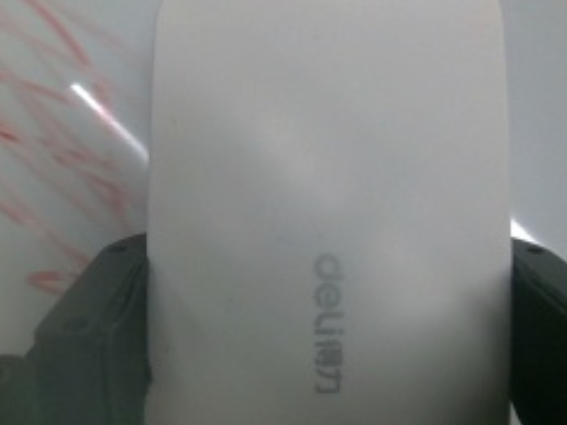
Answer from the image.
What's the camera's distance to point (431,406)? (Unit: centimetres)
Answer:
8.3 centimetres
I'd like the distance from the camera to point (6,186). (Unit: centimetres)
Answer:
11.9 centimetres
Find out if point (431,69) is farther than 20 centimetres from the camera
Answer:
no
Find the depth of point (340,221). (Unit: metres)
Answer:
0.085 metres
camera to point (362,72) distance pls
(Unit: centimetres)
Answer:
8.8 centimetres
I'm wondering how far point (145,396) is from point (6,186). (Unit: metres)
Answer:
0.065 metres
